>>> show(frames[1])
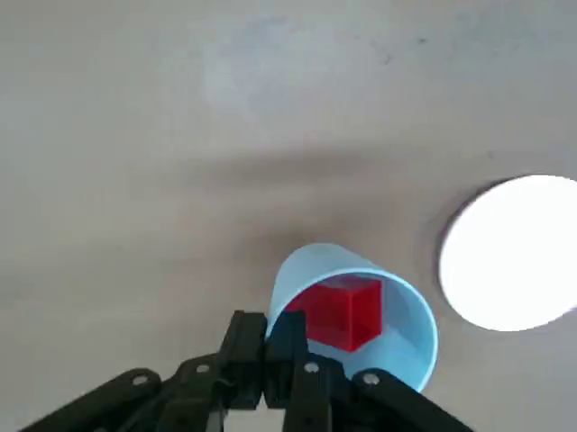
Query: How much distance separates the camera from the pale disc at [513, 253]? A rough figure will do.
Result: ~384 mm.
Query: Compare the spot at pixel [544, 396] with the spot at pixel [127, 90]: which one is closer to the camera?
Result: The spot at pixel [127, 90].
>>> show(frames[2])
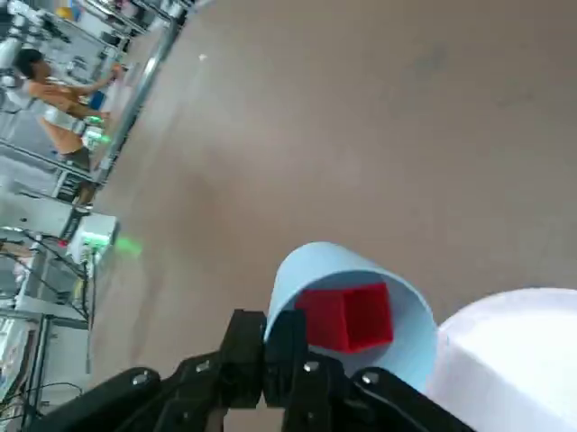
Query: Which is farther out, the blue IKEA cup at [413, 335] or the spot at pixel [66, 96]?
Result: The spot at pixel [66, 96].
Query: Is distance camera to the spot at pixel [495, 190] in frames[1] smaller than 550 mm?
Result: Yes.
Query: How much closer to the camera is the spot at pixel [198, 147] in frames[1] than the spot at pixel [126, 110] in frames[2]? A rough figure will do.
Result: 1909 mm.
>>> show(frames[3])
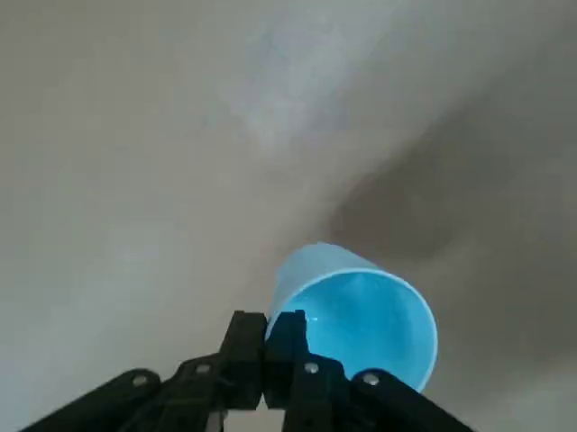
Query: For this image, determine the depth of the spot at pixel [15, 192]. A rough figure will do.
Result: ~343 mm.
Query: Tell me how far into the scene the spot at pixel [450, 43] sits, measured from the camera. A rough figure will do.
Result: ~241 mm.
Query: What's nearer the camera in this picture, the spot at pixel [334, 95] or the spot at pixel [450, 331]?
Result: The spot at pixel [334, 95].
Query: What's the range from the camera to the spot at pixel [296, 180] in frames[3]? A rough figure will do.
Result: ~293 mm.
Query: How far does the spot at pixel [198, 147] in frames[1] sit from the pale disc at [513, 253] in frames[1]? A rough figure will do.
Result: ~358 mm.
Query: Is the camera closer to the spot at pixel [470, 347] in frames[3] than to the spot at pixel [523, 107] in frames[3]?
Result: No.
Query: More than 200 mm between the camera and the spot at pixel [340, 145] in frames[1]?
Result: Yes.
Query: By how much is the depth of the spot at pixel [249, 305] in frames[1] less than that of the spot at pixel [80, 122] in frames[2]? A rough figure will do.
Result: 2361 mm.
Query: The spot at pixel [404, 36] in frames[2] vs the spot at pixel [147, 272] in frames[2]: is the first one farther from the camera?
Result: No.
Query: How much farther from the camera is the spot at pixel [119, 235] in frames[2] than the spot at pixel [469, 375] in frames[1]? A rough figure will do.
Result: 727 mm.
